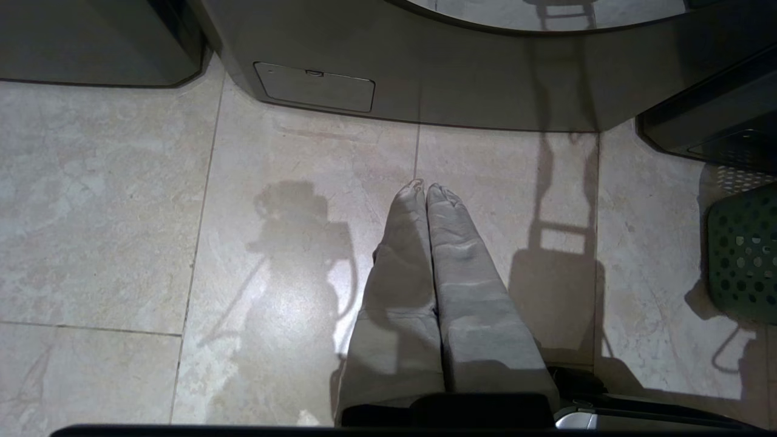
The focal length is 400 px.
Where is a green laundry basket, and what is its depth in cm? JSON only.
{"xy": [743, 216], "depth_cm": 63.4}
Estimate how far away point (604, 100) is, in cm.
56.8
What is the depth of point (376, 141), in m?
0.67
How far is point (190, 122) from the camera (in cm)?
64.3
